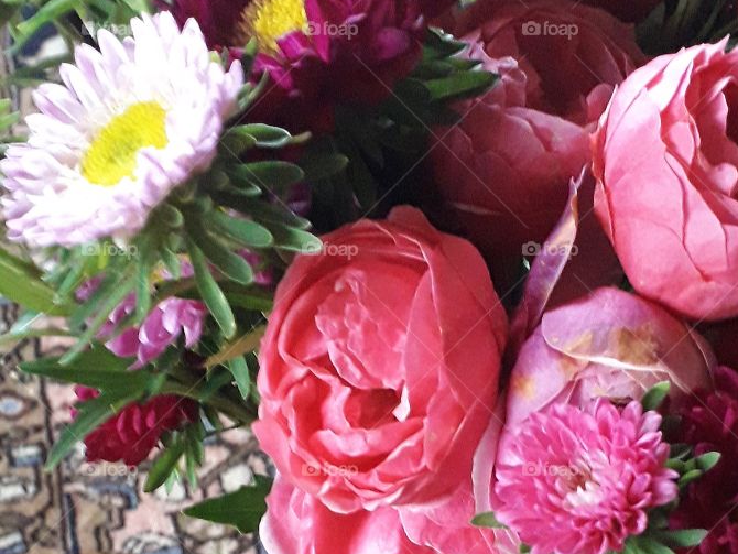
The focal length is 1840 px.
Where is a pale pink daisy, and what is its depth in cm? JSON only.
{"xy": [583, 479], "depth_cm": 44.3}
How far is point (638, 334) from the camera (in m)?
0.455
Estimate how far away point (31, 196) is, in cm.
45.0
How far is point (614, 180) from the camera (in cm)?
45.7
